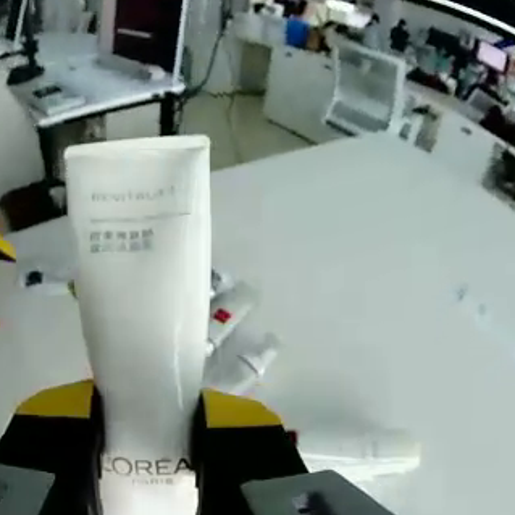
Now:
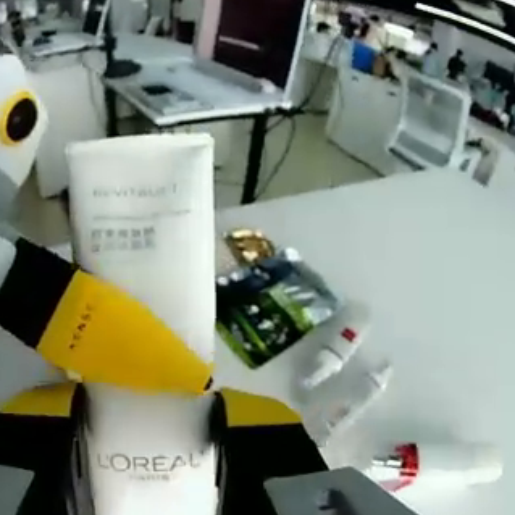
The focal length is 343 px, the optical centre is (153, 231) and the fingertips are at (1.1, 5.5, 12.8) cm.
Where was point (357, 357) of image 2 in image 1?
[234, 340]
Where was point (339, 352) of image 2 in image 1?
[211, 335]
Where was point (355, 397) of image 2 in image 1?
[230, 383]
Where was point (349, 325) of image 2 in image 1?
[226, 306]
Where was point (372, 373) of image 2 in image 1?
[247, 357]
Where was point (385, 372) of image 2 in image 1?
[265, 354]
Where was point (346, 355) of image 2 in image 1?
[217, 339]
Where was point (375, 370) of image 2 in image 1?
[252, 353]
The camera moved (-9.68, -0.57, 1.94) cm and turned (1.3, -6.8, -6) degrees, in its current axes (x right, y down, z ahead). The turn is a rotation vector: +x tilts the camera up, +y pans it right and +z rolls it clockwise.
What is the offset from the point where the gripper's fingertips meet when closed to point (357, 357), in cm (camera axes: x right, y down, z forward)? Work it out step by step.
In image 1: (234, 340)
Lens distortion: too large to triangulate
Depth ≈ 28.6 cm
Right of the camera ≈ 20.7 cm
Down from the camera ≈ 12.8 cm
Offset = (right, down, depth) - fingertips = (20.7, 12.8, 28.6) - (1.1, 5.5, 12.8) = (19.6, 7.3, 15.8) cm
Between the fingers? no
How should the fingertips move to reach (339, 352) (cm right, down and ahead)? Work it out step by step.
In image 1: (211, 335)
Lens distortion: too large to triangulate
Depth ≈ 26.2 cm
Right of the camera ≈ 16.8 cm
Down from the camera ≈ 10.9 cm
Offset = (right, down, depth) - fingertips = (16.8, 10.9, 26.2) - (1.1, 5.5, 12.8) = (15.7, 5.4, 13.4) cm
Between the fingers? no
